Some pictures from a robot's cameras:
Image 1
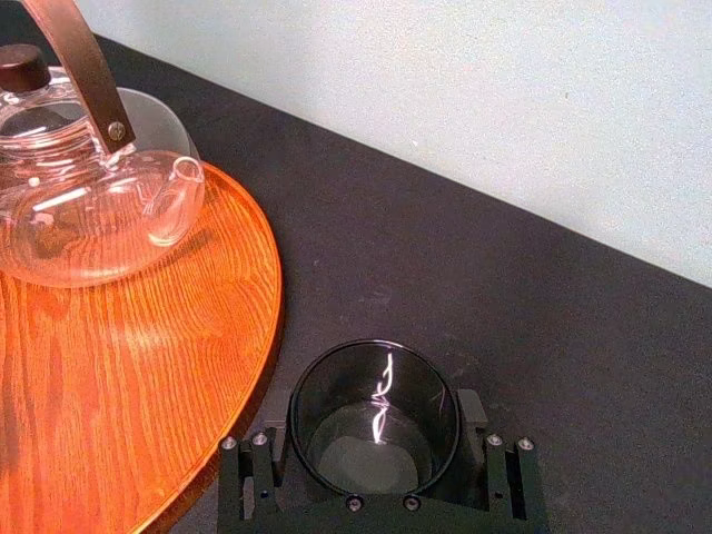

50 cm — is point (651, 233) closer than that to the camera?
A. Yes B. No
A. Yes
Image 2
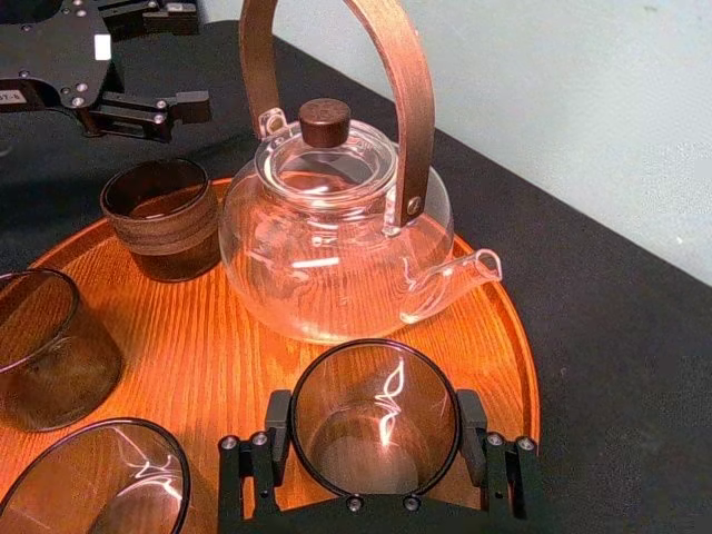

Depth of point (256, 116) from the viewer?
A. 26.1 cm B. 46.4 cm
A. 26.1 cm
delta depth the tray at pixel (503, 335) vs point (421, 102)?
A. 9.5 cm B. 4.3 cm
A. 9.5 cm
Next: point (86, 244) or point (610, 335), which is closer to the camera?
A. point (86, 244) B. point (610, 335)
B. point (610, 335)
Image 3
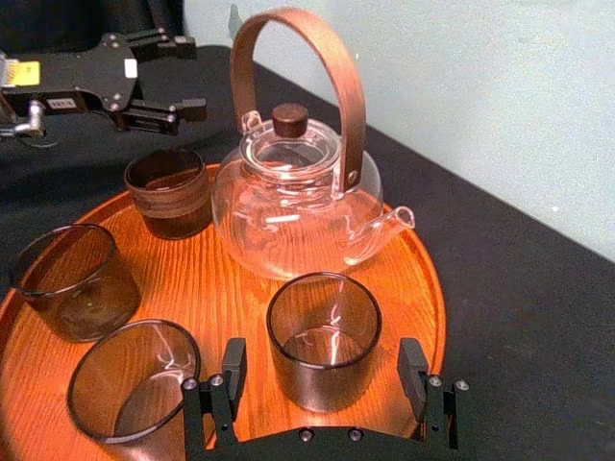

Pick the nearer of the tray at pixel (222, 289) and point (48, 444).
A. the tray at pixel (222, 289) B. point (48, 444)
B. point (48, 444)
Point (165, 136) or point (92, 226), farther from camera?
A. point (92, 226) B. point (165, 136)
B. point (165, 136)
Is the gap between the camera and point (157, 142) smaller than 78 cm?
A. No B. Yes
B. Yes
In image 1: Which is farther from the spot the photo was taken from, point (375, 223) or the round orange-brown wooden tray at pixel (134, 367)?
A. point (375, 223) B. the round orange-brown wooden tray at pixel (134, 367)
A. point (375, 223)
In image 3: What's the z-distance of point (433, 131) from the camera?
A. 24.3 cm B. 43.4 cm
B. 43.4 cm
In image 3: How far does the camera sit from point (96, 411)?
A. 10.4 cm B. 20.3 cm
B. 20.3 cm
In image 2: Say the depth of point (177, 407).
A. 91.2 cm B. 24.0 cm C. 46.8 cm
B. 24.0 cm
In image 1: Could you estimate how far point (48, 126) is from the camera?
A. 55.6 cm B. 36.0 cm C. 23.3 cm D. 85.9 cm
C. 23.3 cm
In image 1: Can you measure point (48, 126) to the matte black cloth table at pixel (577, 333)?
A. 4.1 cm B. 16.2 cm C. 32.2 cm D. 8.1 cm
C. 32.2 cm
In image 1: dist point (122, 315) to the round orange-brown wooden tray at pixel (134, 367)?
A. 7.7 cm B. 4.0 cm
B. 4.0 cm
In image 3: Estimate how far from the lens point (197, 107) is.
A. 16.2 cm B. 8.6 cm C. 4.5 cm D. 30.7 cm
D. 30.7 cm
